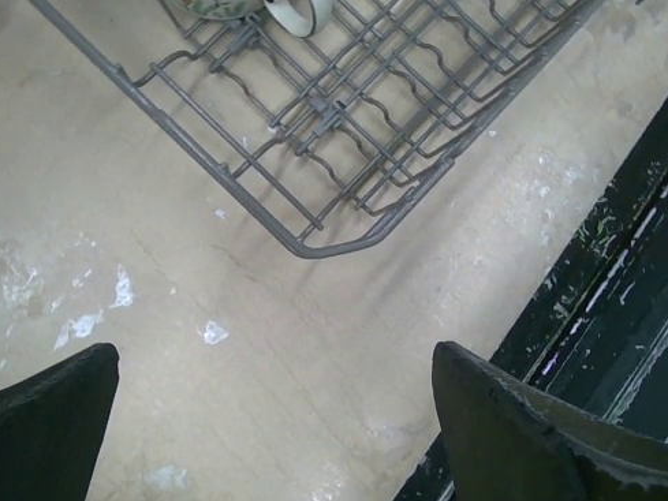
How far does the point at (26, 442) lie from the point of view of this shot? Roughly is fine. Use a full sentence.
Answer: The point at (26, 442) lies at roughly 0.09 m from the camera.
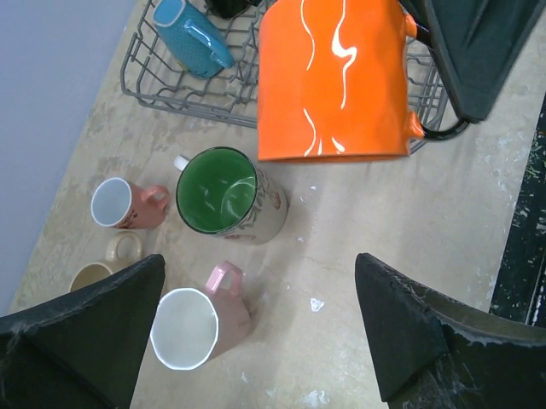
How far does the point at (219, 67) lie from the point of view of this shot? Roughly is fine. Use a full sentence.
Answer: The point at (219, 67) lies at roughly 0.52 m from the camera.
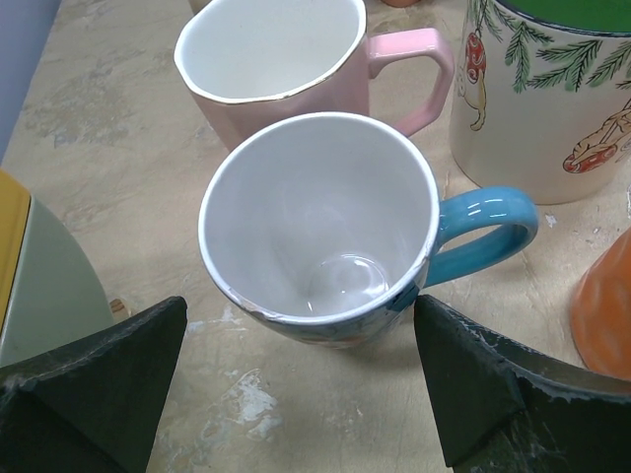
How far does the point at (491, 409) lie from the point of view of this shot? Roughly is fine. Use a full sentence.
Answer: The point at (491, 409) lies at roughly 0.08 m from the camera.
